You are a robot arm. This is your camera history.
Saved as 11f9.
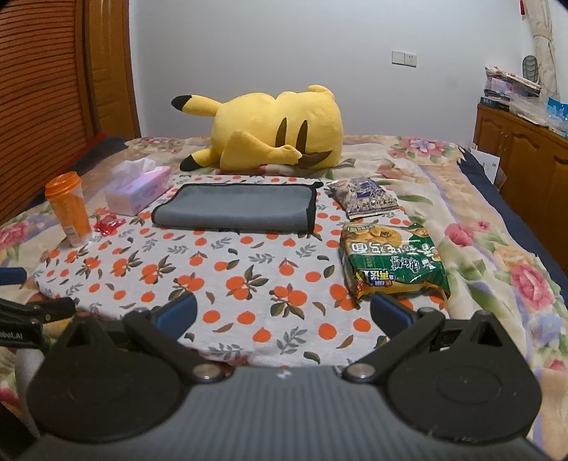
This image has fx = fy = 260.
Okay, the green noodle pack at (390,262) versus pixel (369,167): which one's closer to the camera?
green noodle pack at (390,262)
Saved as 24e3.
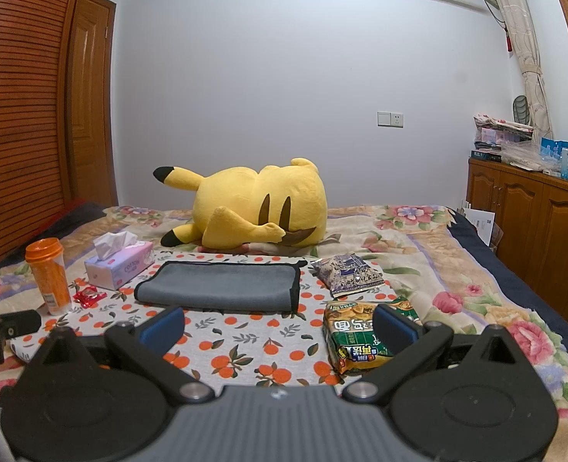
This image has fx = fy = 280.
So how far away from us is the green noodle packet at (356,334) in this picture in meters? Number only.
0.347
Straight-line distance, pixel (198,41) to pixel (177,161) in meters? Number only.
0.897
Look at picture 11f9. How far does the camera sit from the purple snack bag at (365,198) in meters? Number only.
0.500
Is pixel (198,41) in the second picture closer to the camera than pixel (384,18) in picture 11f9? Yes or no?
no
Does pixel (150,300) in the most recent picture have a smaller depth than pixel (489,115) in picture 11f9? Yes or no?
yes
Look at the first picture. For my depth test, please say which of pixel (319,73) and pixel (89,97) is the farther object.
pixel (319,73)
